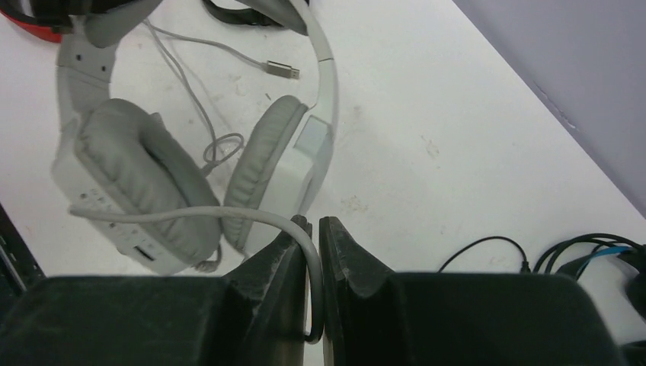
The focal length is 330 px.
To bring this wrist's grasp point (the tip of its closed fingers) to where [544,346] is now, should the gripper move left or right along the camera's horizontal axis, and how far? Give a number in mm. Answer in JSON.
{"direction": "right", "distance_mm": 23}

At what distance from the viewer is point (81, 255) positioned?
0.392 metres

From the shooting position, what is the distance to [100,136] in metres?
0.187

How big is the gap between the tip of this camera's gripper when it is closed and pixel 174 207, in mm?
103

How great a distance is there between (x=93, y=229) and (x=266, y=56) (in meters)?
0.324

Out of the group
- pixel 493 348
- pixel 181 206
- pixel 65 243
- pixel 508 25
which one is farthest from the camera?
pixel 508 25

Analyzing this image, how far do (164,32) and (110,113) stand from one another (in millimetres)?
332

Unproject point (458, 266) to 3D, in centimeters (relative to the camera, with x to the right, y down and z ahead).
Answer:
(18.7, 11.3, 44.4)

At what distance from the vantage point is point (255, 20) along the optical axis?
473 millimetres

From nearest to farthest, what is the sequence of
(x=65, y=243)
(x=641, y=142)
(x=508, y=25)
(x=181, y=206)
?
(x=181, y=206) < (x=65, y=243) < (x=641, y=142) < (x=508, y=25)

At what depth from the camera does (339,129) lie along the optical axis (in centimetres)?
46.9

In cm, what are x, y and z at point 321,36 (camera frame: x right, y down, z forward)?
(0.1, -9.5, 21.4)

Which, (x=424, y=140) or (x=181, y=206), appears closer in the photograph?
(x=181, y=206)

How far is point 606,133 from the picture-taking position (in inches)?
18.97

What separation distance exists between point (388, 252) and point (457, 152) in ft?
0.594

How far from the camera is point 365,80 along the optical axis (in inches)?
19.35

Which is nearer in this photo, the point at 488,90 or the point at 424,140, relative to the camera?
the point at 424,140

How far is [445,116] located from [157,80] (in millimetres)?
416

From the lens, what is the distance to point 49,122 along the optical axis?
42.3 cm

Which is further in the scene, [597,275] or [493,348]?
[597,275]

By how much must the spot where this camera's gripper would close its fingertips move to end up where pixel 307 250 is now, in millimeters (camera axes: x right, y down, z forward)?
(-1, 5, -38)

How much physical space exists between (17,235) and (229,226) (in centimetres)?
34.4

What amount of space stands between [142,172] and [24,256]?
1.062ft

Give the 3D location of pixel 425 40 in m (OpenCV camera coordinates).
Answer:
(0.166, -0.224, 0.521)

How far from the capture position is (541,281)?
3.4cm

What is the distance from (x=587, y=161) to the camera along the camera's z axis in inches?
19.94

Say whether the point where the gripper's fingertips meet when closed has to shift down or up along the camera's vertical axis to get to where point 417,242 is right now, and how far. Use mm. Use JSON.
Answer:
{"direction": "down", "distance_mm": 63}
